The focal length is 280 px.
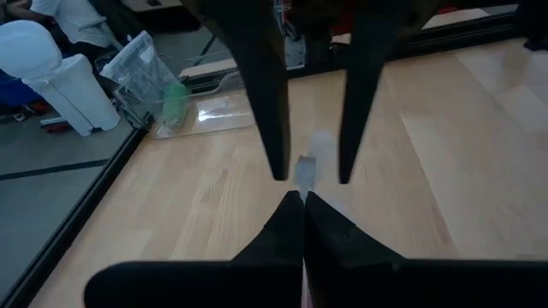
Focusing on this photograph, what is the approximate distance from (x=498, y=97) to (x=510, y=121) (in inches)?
2.28

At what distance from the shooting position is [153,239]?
0.353 m

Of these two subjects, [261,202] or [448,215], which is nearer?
[448,215]

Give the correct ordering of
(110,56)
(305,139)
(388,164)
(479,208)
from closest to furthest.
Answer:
(479,208) → (388,164) → (305,139) → (110,56)

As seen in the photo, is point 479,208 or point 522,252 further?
point 479,208

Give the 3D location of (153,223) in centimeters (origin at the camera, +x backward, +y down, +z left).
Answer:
(-37.5, 9.1, 16.6)

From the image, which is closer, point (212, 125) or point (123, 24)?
point (212, 125)

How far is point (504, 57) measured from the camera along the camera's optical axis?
0.456 metres

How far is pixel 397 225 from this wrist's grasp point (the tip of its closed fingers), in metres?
0.219

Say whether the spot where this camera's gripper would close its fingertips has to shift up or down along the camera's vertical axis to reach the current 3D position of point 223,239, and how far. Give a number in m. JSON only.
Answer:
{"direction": "down", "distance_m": 0.080}

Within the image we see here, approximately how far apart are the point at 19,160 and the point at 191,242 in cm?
290.1

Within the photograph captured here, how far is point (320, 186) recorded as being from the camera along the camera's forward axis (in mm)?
353

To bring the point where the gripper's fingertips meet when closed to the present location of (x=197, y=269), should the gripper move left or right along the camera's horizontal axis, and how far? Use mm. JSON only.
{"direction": "left", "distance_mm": 20}

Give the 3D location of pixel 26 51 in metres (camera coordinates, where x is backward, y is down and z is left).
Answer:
(-1.820, -0.694, 1.655)

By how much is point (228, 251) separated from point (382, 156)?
0.745ft

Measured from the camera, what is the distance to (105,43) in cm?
248.0

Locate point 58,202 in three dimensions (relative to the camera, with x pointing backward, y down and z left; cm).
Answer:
(-178.0, 29.8, 141.1)

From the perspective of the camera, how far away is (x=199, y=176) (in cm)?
42.3

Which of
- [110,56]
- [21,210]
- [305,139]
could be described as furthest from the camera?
[110,56]

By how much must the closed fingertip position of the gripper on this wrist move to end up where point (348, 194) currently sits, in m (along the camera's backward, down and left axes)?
(-0.222, 0.027, -0.076)

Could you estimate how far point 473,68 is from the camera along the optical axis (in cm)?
45.5

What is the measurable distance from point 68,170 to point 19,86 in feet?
3.195

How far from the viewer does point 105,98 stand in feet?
7.585

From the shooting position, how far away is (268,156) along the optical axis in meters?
0.109

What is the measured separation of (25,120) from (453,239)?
158.69 inches

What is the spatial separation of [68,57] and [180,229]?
2513 mm

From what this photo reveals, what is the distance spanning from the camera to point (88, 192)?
43.7 cm
